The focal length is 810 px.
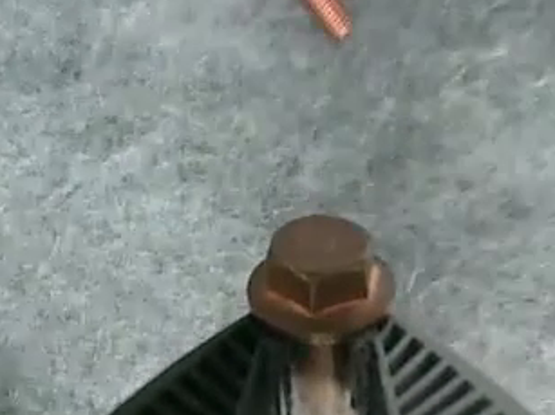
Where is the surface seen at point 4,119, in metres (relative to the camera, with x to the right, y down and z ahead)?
(-0.085, -0.028, 0.266)

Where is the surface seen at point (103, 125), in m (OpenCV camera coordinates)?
(-0.056, -0.027, 0.269)

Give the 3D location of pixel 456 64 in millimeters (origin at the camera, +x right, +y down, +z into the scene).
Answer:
(63, -50, 281)

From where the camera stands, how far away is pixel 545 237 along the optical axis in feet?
0.950

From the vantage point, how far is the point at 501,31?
0.926 feet

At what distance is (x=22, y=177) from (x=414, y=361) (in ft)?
0.615

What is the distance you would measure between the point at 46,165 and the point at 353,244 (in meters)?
0.169

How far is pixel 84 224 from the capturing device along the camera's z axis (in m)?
0.272

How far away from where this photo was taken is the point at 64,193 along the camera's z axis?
270 mm

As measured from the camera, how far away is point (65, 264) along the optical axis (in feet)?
0.893

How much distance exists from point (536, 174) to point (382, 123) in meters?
0.060

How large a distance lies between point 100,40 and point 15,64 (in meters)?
0.027

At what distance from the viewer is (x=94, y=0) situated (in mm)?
266

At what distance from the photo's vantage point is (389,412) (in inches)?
4.07

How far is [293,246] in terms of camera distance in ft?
0.405

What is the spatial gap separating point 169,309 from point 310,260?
0.539 ft

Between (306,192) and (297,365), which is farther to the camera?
(306,192)

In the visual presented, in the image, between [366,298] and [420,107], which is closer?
[366,298]

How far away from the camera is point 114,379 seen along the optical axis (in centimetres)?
27.8

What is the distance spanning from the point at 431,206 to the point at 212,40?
94mm

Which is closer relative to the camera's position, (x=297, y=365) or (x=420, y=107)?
(x=297, y=365)
